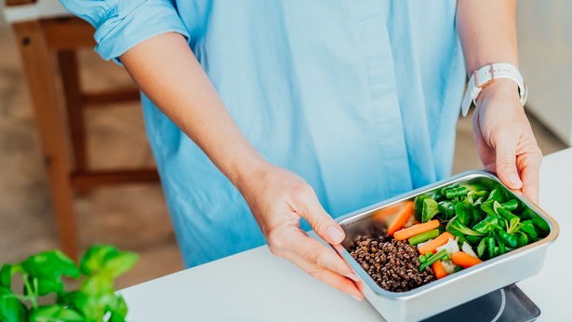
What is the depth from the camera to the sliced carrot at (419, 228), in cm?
87.9
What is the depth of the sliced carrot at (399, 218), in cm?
90.3
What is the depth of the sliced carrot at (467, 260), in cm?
83.3
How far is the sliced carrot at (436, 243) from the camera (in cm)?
85.4
